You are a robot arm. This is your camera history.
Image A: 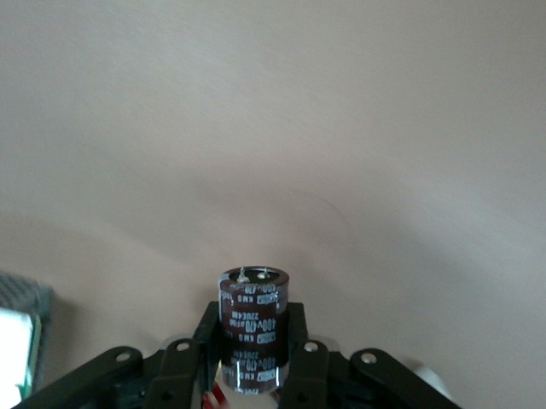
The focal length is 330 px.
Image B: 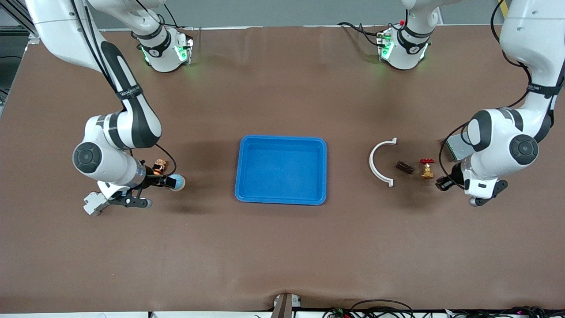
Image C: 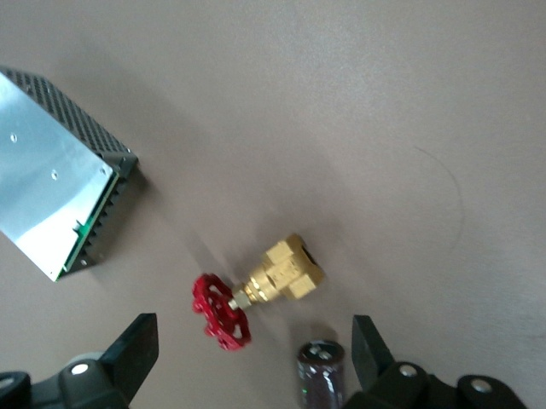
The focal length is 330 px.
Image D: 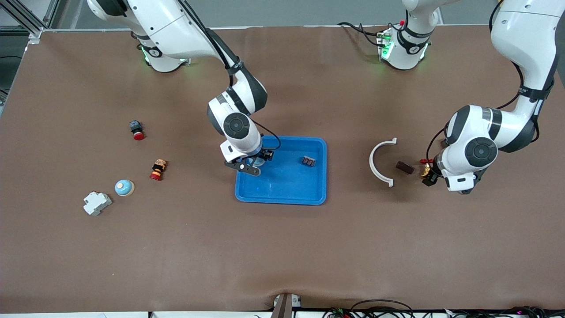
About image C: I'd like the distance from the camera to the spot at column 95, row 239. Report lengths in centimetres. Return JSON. {"estimate_cm": 24.0}
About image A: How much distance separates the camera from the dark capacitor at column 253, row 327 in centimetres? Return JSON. {"estimate_cm": 12.8}
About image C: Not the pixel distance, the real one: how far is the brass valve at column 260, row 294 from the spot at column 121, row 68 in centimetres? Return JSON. {"estimate_cm": 18.7}
